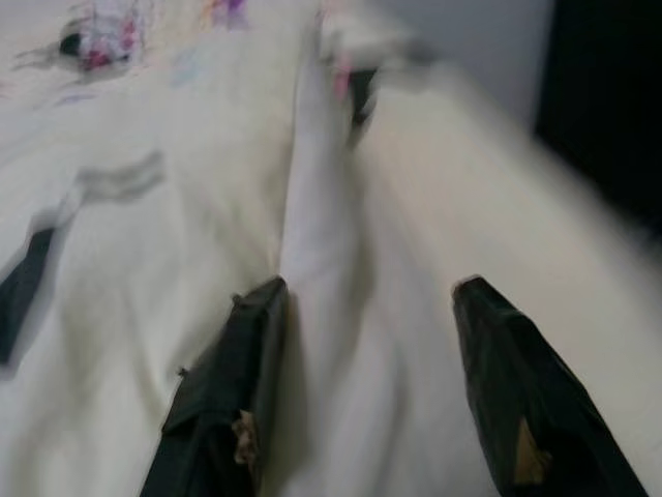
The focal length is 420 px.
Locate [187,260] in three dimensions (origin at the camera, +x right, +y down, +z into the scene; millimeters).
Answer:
(-42, 5, 125)

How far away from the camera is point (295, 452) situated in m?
0.086

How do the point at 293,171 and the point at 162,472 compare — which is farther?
the point at 293,171

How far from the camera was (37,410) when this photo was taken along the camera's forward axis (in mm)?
92

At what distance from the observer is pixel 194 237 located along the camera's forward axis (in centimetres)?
13.0

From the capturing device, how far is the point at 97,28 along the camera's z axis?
67.3 cm

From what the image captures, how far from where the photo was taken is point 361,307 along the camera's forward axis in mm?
134

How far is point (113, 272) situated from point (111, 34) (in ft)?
2.320

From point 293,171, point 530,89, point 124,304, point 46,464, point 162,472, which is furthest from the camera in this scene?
point 530,89

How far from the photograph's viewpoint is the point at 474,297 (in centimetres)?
9.6

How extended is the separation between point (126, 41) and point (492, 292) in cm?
74.2

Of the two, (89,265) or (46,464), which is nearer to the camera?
(46,464)

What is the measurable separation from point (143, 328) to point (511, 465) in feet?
0.286

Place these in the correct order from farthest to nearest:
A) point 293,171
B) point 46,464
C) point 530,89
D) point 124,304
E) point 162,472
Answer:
point 530,89 → point 293,171 → point 124,304 → point 46,464 → point 162,472

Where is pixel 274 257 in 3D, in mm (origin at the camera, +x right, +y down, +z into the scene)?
(-18, 4, 140)

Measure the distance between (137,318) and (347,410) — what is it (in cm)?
5.8

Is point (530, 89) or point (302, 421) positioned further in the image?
point (530, 89)

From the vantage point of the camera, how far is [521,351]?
7.6cm

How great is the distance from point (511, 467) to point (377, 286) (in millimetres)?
81

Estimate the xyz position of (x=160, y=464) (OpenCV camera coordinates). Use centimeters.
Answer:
(-2.5, 3.2, 6.2)

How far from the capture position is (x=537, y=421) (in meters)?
0.067

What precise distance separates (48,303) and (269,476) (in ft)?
0.247

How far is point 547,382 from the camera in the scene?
0.070 metres
